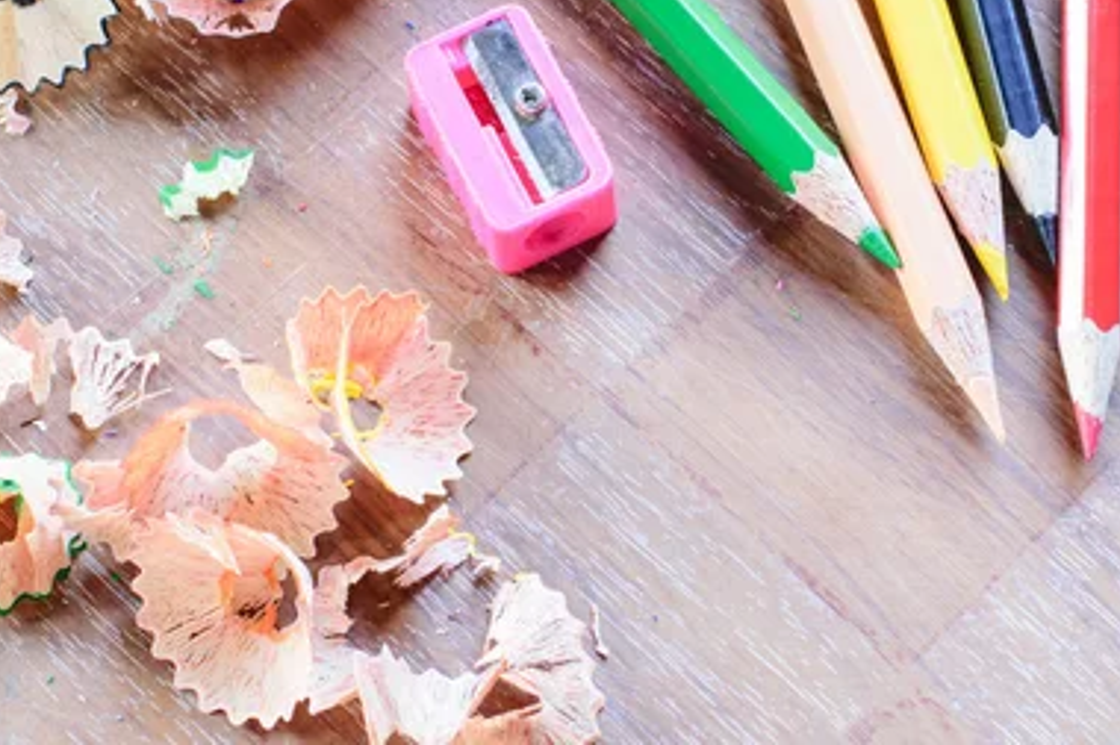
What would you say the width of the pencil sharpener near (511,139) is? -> 0.6 inches.
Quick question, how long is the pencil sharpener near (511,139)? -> 1.1 inches.
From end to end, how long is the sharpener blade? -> 0.8 inches.
